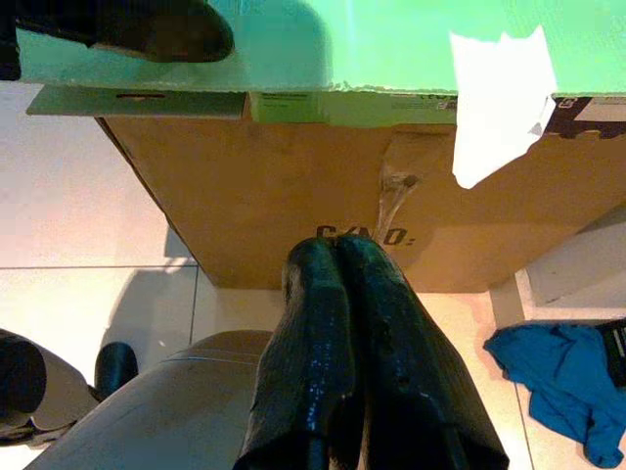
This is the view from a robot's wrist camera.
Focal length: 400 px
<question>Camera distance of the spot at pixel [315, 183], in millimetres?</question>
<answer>The camera is 399 mm from the spot at pixel [315, 183].</answer>
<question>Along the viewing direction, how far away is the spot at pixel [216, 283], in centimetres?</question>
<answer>I'd say 70.9 cm.</answer>
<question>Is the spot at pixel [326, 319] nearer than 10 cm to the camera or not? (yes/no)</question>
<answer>yes</answer>
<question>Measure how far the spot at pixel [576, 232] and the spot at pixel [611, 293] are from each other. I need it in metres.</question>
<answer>It's about 0.125 m.</answer>
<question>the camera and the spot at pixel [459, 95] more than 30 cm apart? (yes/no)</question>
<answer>no</answer>
